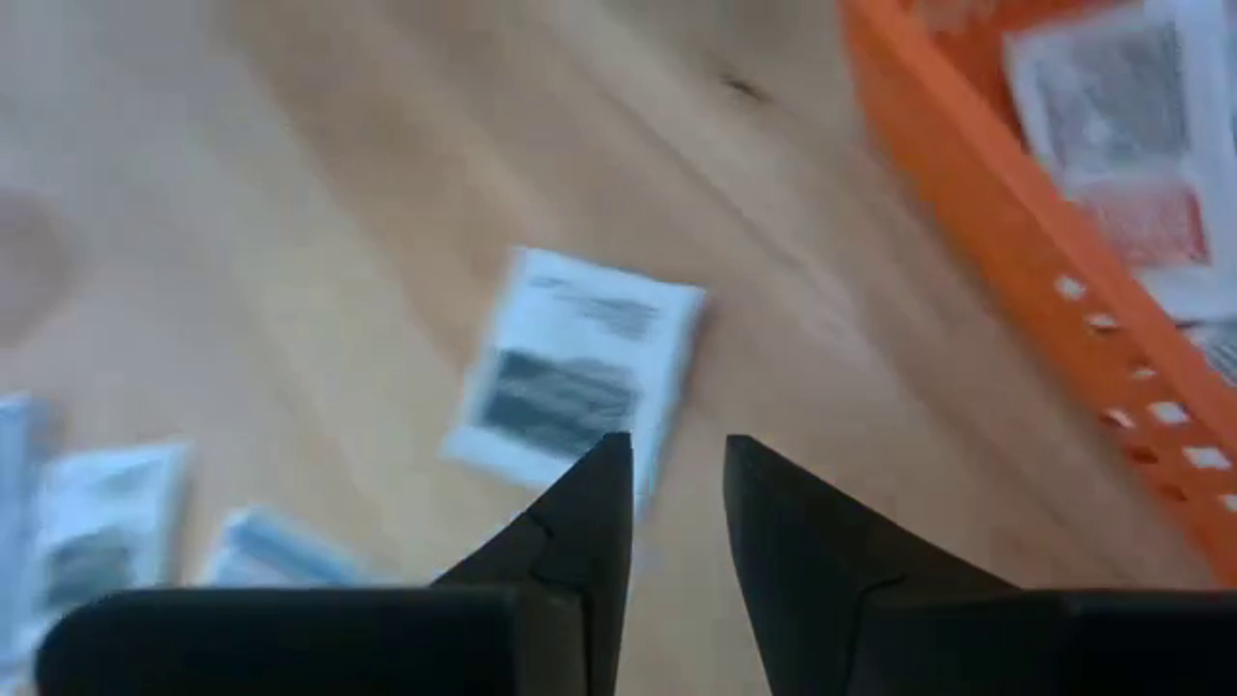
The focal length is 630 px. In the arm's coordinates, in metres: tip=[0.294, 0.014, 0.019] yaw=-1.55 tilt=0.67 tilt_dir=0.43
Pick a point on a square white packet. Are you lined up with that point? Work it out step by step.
Square white packet: pixel (586, 350)
Where the gripper would land, going straight down: (715, 467)
Offset right in the image: about -0.031 m
Offset up in the image: about 0.030 m
Image right, in the arm's axes = (cos(yaw), sin(yaw)) = (cos(-1.55), sin(-1.55)) = (0.021, -1.000)
Image up, in the arm's axes = (-sin(yaw), cos(yaw)) = (1.000, 0.021)
Move = offset right * image right + offset up * image up = -0.031 * (0.021, -1.000) + 0.030 * (1.000, 0.021) = (0.029, 0.032) m
New position = tip + move = (0.294, 0.014) + (0.029, 0.032) = (0.323, 0.046) m
Distance to move = sqrt(0.029^2 + 0.032^2) = 0.043 m
Lined up (within 0.02 m)? 0.043 >= 0.02, so no
